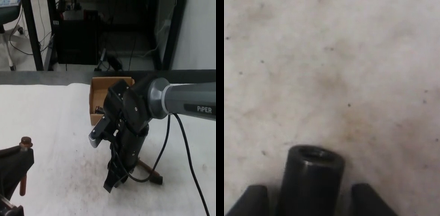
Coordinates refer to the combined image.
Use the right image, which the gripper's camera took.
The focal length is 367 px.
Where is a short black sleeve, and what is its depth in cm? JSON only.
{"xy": [306, 203], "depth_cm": 10.7}
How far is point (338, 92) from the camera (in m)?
0.116
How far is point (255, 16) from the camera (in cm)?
11.3
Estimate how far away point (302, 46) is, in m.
0.114
